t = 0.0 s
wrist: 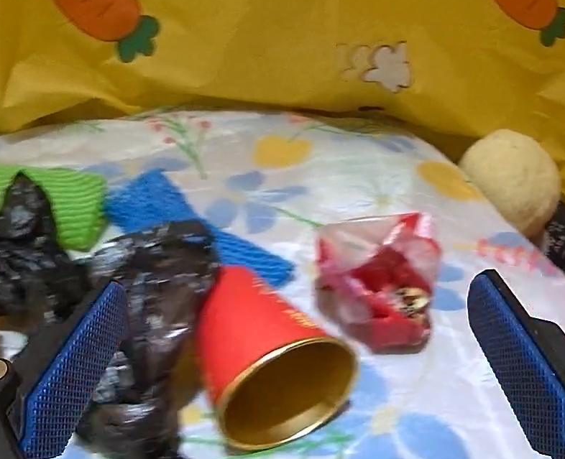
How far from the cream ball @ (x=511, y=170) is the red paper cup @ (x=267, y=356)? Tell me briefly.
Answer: Estimated: 41.5 cm.
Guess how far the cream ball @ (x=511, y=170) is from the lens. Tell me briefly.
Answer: Around 46.1 cm.
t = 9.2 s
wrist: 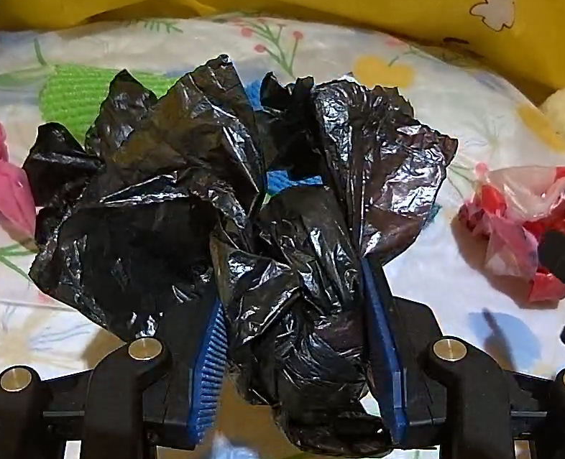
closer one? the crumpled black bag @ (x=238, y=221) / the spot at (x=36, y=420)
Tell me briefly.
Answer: The spot at (x=36, y=420) sits closer.
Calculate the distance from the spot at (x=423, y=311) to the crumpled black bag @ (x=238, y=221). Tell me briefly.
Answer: Somewhere around 5.0 cm.
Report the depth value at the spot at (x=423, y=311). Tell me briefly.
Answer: Roughly 9.3 cm from the viewpoint.
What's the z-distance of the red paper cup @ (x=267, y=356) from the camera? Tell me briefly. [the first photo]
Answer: About 17.1 cm.
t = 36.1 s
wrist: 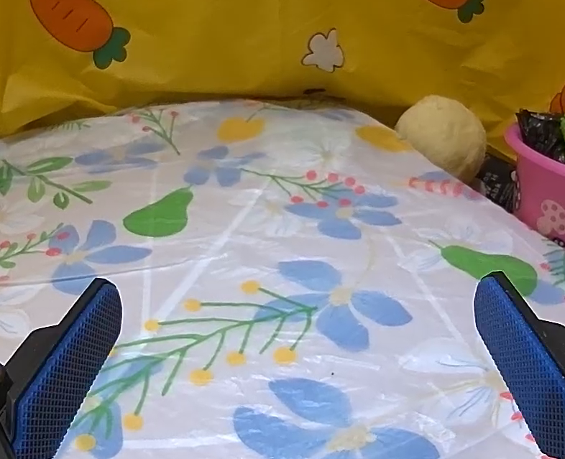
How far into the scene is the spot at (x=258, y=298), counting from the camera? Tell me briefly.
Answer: Looks like 30.1 cm.
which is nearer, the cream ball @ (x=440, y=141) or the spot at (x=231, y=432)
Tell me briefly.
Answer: Looks like the spot at (x=231, y=432).
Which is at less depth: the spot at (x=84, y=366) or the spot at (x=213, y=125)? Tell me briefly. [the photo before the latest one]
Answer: The spot at (x=213, y=125) is closer to the camera.
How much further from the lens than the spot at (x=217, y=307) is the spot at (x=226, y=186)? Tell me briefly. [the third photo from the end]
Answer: Roughly 21.5 cm farther from the camera.
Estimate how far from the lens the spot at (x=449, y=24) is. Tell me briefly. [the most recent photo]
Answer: Around 63.0 cm.
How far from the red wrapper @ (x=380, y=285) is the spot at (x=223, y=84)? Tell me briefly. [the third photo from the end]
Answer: 33.1 cm
